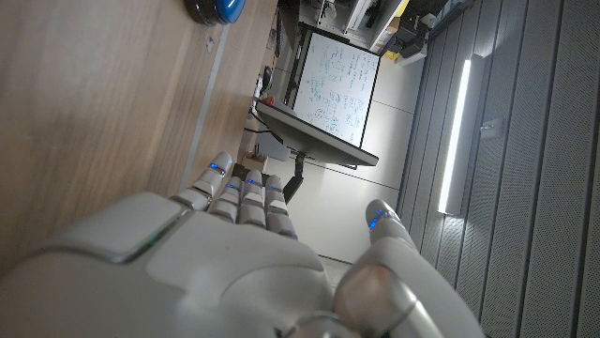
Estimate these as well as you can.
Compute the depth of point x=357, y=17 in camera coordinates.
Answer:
80.4 inches.
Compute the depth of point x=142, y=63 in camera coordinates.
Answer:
6.0 inches.
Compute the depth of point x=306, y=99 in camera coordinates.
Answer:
80.7 inches.
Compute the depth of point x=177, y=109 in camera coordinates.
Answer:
8.4 inches.
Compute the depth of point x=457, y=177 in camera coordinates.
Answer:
63.9 inches.
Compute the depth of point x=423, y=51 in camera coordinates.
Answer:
85.2 inches.
